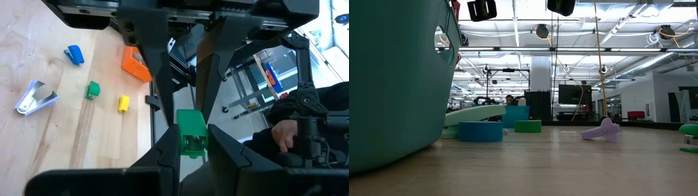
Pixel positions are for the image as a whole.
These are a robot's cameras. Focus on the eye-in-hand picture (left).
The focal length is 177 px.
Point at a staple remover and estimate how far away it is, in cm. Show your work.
Location: (33, 98)
Edges: (28, 114), (46, 85)
Size in the image = sqrt((46 - 28)^2 + (114 - 85)^2) = 34 px
True size ≈ 5.5 cm
Distance = focal length * true size / size in the image = 177 * 5.5 / 34 = 28.6 cm
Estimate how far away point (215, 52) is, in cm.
12.0
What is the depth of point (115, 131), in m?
0.379
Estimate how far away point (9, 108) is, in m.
0.254
